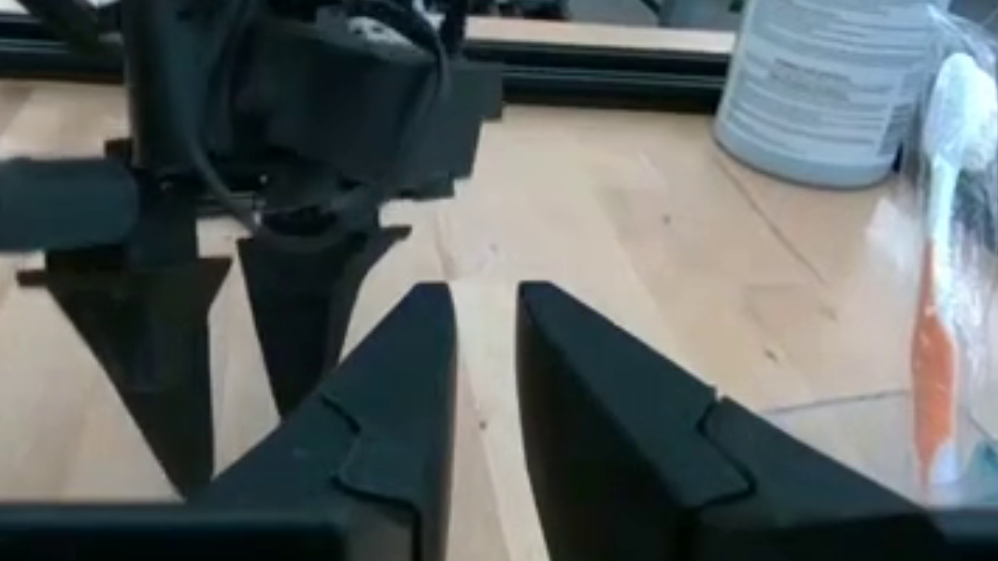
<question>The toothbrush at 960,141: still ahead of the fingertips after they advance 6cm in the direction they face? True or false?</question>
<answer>true</answer>
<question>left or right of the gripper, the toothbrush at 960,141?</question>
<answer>right</answer>
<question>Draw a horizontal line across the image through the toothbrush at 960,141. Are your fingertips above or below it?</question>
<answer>below</answer>
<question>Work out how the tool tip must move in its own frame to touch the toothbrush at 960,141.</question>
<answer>14.1cm right, 2.4cm down, 13.4cm forward</answer>
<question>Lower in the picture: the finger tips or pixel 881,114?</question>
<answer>the finger tips</answer>
